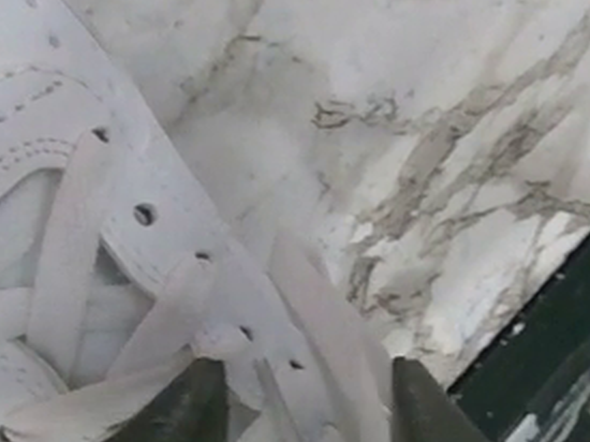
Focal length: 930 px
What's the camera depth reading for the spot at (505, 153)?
Roughly 30.8 centimeters
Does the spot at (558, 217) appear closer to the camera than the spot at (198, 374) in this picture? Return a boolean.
False
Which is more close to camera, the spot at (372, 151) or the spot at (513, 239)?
The spot at (372, 151)
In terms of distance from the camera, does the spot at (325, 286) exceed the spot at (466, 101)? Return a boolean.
False
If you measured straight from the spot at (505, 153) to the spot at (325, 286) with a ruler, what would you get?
Roughly 15.1 centimeters
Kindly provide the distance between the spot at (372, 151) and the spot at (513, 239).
Roughly 8.0 centimeters
